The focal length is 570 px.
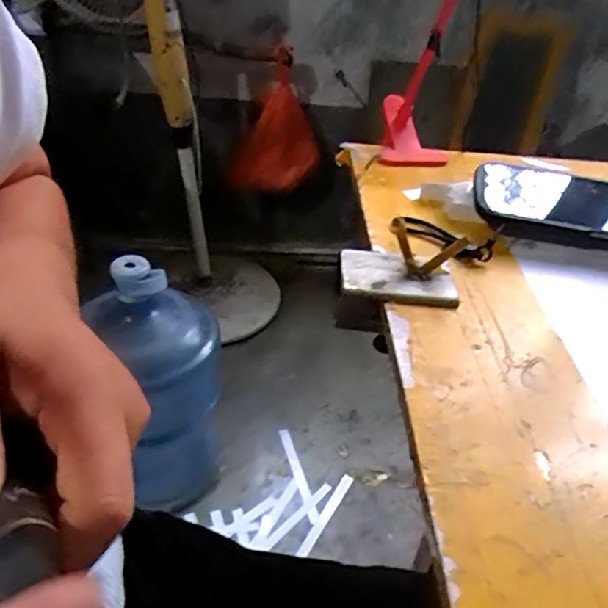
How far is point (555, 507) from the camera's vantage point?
0.269 m

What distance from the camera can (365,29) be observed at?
140.9cm

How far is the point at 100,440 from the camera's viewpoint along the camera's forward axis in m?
0.168

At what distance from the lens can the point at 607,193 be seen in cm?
48.7

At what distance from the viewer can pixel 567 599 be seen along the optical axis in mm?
234

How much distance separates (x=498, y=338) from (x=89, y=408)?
0.272m

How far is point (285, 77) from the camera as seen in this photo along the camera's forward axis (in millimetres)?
1438

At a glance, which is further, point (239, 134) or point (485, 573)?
point (239, 134)

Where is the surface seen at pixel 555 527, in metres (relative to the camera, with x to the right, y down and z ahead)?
(0.115, 0.103, 0.260)

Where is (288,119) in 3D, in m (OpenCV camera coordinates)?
(-0.042, -0.489, 1.501)

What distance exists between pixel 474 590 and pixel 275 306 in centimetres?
130.9

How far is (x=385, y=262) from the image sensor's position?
1.373 feet

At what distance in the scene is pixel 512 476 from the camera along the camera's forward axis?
28.1 cm

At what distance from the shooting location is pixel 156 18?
1.120 metres

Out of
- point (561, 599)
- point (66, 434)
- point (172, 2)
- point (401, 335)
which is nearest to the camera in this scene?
point (66, 434)

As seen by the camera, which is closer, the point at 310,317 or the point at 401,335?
the point at 401,335

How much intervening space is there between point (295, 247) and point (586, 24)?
951 millimetres

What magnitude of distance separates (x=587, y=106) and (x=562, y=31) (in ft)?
0.839

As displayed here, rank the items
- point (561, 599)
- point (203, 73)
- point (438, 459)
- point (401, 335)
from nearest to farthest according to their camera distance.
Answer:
point (561, 599)
point (438, 459)
point (401, 335)
point (203, 73)

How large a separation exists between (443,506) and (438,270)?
196mm

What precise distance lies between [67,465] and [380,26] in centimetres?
146.6

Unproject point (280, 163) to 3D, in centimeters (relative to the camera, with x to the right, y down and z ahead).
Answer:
(-6.6, -39.0, 157.1)

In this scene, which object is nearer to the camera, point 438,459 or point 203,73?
point 438,459
